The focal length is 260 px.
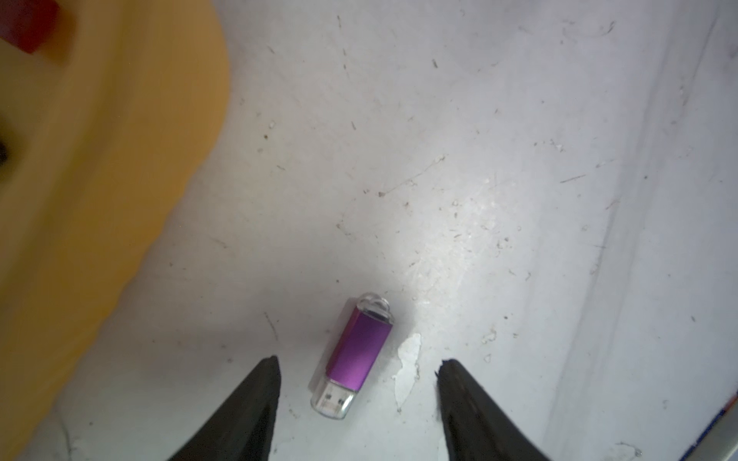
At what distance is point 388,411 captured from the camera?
121 mm

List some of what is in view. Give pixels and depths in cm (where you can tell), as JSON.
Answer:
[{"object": "yellow-orange storage box", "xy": [99, 159]}, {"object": "white table", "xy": [519, 140], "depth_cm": 10.7}]

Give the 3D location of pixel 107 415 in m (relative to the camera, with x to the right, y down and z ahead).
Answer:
(-0.108, 0.075, 0.109)

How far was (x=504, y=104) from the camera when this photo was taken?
10.4 cm

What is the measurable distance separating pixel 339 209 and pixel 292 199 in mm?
19

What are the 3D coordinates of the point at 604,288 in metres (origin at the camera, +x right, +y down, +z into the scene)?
(0.114, 0.027, 0.122)

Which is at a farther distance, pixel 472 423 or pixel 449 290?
pixel 449 290

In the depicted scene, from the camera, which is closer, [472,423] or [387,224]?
[472,423]

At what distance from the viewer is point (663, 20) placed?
0.347 feet

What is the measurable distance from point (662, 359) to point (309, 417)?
17.9cm

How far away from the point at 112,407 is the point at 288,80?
14.5 cm

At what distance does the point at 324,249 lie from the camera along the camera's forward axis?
0.106 meters

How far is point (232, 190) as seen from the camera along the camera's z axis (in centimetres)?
9.9

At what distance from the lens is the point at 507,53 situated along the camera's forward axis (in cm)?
10.1

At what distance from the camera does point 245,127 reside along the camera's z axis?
0.315ft

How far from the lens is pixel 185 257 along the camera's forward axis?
10.1 centimetres

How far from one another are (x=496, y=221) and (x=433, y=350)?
61 mm

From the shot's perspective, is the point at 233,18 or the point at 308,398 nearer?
the point at 233,18
